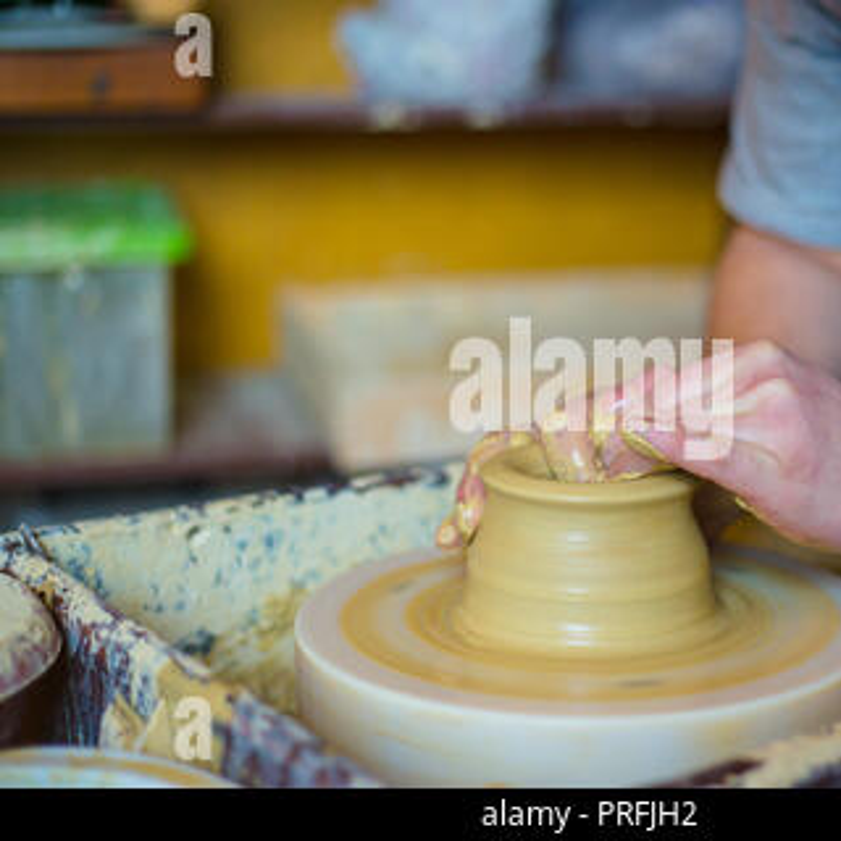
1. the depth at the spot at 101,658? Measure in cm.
94.6cm
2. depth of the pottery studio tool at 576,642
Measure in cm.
102.4cm
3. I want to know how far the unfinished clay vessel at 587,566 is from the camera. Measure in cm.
103.2cm
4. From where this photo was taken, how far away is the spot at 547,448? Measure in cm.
106.7cm
